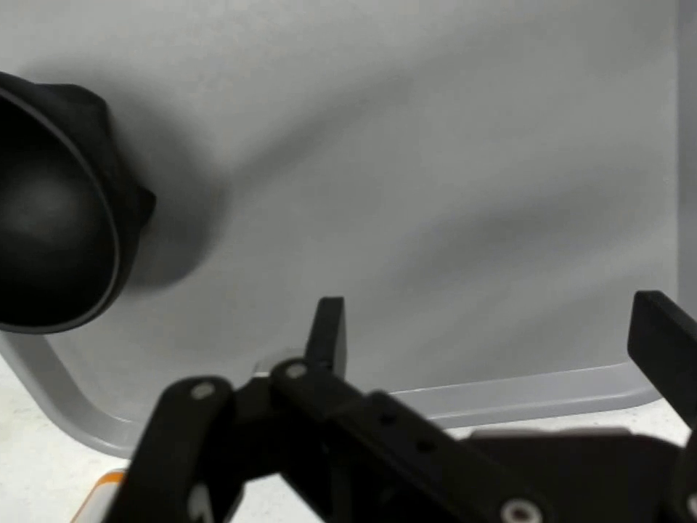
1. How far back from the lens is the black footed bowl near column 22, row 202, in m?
roughly 0.280 m
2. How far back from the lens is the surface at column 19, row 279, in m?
roughly 0.277 m
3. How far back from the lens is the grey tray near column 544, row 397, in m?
roughly 0.304 m
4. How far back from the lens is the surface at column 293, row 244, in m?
roughly 0.291 m
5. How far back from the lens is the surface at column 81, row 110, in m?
roughly 0.248 m
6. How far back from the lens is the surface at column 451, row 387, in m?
roughly 0.322 m
